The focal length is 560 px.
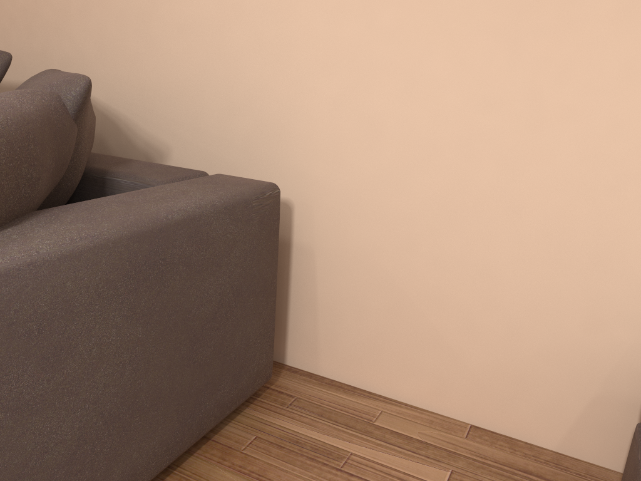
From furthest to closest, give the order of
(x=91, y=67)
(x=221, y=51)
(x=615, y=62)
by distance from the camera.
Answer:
(x=91, y=67), (x=221, y=51), (x=615, y=62)

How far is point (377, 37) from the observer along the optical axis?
5.61 feet

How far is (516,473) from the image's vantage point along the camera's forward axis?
164cm

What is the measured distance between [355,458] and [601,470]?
75 cm

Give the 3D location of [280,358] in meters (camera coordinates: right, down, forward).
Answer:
(-0.16, 0.46, 2.17)

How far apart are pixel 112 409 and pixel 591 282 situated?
1.32m

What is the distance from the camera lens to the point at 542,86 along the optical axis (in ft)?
5.03

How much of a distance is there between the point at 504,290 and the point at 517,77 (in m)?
0.63

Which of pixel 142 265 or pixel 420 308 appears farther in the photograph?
pixel 420 308

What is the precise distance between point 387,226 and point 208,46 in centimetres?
91

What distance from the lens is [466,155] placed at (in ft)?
5.47

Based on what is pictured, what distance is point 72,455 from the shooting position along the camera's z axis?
3.80ft

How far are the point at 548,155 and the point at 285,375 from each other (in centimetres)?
120

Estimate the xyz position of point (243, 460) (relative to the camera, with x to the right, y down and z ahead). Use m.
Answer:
(-0.22, 0.64, 1.62)

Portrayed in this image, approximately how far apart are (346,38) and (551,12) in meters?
0.60

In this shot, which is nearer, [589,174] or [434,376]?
[589,174]

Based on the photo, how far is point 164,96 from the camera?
2131mm

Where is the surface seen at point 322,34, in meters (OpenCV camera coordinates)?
(0.01, -0.66, 1.79)

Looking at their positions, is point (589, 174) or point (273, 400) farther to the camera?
point (273, 400)

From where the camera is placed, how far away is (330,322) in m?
2.02

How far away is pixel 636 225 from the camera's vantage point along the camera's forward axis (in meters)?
1.51

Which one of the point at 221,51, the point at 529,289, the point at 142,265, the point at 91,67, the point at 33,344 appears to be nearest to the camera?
the point at 33,344

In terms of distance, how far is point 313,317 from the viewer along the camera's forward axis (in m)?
2.05
